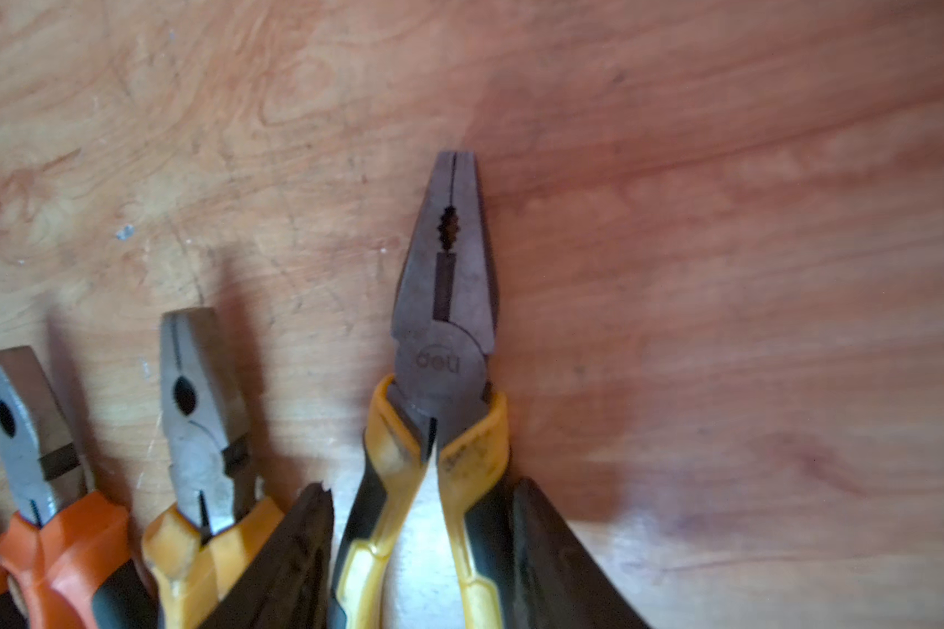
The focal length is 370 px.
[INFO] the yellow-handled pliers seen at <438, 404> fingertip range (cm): 2.9
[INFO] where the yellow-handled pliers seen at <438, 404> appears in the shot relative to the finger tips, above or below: above
